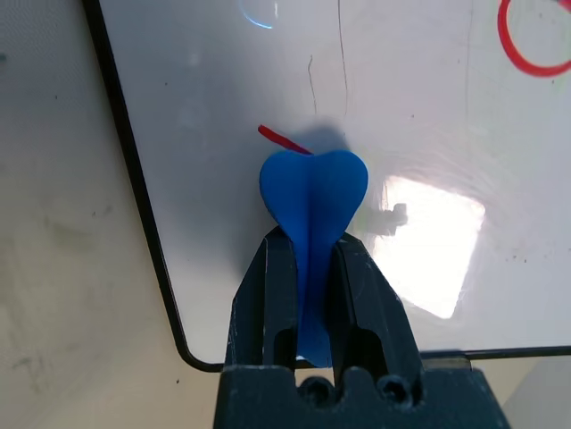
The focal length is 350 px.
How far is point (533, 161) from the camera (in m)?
0.128
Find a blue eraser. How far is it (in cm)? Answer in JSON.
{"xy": [312, 192], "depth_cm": 10.8}
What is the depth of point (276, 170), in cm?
10.8
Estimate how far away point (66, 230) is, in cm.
11.8
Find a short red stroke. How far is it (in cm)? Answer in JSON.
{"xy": [281, 139], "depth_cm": 12.1}
